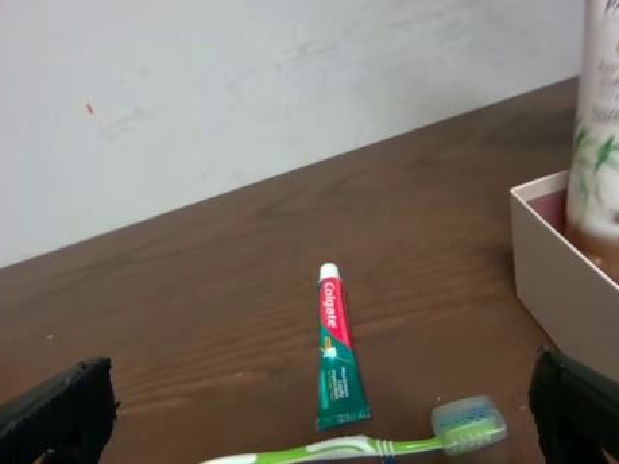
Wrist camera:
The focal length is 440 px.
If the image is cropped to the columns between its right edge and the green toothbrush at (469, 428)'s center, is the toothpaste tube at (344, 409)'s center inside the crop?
No.
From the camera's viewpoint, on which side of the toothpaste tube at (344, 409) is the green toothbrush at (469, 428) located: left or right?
Right.
